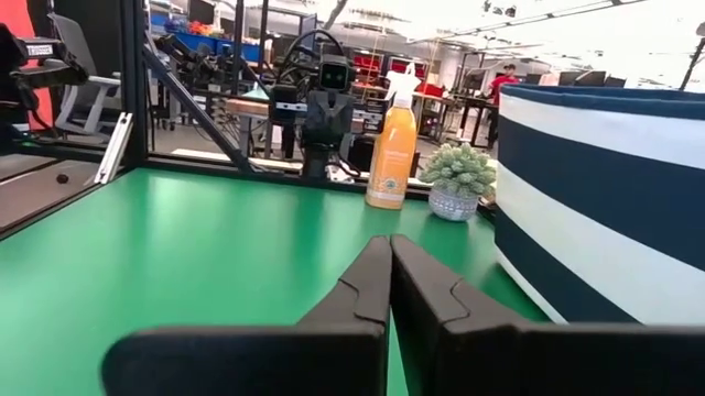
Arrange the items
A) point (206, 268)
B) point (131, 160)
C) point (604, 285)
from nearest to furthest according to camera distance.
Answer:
point (604, 285) → point (206, 268) → point (131, 160)

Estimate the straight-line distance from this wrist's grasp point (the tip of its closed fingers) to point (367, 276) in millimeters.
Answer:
34

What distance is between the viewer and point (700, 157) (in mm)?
229

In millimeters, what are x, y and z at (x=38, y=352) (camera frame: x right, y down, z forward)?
(-244, 119, 275)

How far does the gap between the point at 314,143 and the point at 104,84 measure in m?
2.197

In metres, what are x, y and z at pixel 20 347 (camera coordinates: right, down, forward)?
(-0.260, 0.116, 0.277)

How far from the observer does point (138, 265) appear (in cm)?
40.3

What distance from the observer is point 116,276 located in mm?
378

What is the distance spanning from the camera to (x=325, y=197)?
0.718 metres

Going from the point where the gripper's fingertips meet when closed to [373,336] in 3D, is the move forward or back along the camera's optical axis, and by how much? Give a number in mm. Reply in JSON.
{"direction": "back", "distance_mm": 73}

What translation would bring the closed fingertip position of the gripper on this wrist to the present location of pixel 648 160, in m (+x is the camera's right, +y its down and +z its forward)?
(0.210, -0.048, 0.154)

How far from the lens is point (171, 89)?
699 mm

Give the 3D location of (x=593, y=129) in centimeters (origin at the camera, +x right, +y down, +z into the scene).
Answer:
(21.0, -6.1, 30.9)

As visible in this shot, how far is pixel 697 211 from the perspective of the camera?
235 mm

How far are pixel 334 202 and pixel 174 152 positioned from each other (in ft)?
1.390

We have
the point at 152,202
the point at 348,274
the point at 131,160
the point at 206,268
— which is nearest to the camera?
the point at 348,274

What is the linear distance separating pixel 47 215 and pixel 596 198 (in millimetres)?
655

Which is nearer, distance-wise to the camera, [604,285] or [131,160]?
[604,285]

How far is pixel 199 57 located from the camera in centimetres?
206.4

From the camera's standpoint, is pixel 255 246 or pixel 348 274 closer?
pixel 348 274

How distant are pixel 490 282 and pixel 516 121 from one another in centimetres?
21.7

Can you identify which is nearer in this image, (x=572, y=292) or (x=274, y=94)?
(x=572, y=292)

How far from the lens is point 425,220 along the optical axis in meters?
0.678

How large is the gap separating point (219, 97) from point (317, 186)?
1.671 metres

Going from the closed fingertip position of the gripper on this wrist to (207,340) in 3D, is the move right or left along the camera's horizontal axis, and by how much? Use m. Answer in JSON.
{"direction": "left", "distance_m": 0.025}

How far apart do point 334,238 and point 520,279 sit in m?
0.269

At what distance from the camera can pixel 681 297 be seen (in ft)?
0.834
